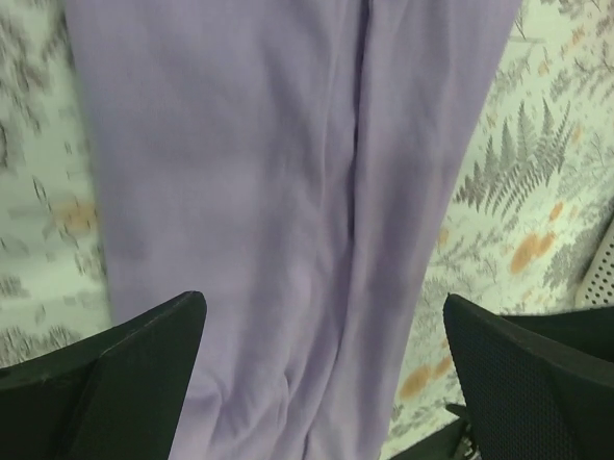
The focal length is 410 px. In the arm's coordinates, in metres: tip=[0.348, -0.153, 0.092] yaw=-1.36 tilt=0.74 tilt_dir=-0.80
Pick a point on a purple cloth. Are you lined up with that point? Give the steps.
Purple cloth: pixel (281, 141)
Spot straight below the gripper: (231, 232)
Gap right in the picture ≈ 0.029 m
Gap up in the picture ≈ 0.041 m
Picture right, in the arm's axes = (cos(yaw), sin(yaw)) = (cos(-1.36), sin(-1.36)) = (0.209, -0.978)
Picture up, in the arm's axes = (-sin(yaw), cos(yaw)) = (0.978, 0.209)
Move = gap right * picture right + gap up * picture up = 0.029 * (0.209, -0.978) + 0.041 * (0.978, 0.209) = (0.046, -0.020) m
New position = tip + move = (0.348, -0.153) + (0.046, -0.020) = (0.394, -0.173) m
Distance to move = sqrt(0.046^2 + (-0.020)^2) = 0.050 m
Lined up (within 0.02 m)? 0.050 >= 0.02, so no
